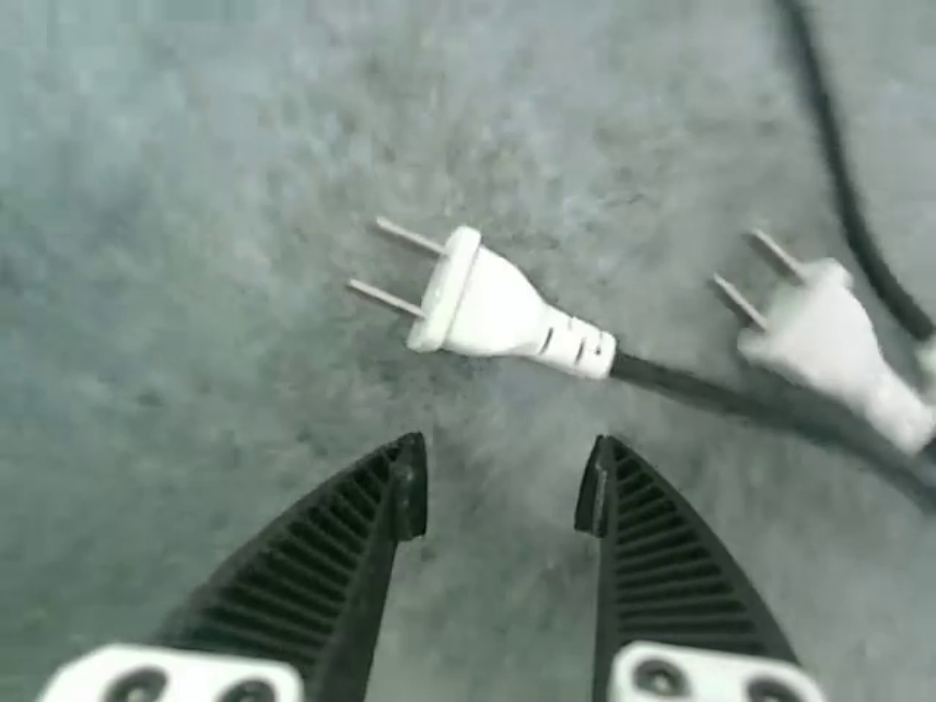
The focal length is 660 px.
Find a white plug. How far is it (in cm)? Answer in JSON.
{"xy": [478, 307], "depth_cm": 13.9}
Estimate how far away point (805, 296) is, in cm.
14.9
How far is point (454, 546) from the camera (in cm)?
14.6
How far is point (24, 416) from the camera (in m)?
0.133
